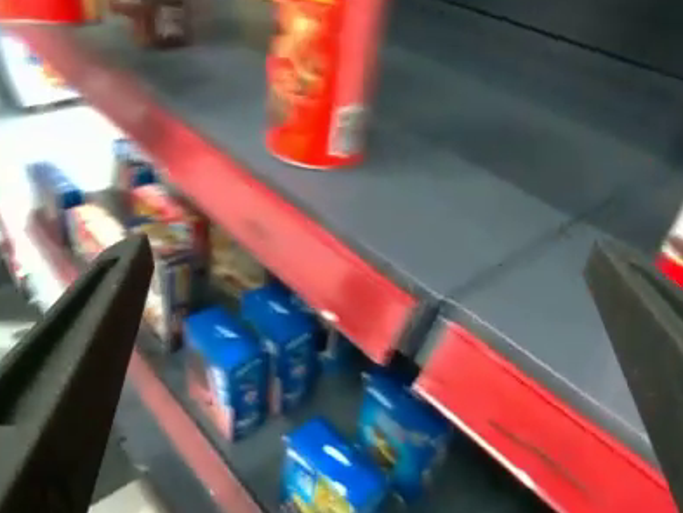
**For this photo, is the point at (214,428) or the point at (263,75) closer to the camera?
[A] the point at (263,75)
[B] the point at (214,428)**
A

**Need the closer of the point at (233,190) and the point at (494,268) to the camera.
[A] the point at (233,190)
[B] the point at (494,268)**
B

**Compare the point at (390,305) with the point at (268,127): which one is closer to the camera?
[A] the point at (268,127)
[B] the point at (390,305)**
B

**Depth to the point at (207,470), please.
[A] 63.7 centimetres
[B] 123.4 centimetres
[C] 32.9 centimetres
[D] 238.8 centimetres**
A

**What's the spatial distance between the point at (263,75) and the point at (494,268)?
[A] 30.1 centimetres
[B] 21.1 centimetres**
A

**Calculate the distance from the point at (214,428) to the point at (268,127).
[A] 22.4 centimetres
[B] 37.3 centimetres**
B

